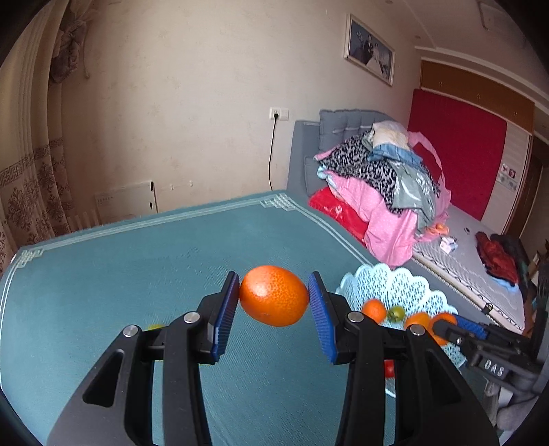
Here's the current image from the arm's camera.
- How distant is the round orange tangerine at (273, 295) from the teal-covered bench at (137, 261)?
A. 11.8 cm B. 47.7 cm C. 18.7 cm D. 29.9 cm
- D
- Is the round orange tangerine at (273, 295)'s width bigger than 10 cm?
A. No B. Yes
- A
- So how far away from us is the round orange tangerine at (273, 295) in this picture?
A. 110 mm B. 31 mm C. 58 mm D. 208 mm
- A
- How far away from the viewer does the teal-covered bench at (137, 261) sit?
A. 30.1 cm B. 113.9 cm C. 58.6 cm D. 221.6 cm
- A
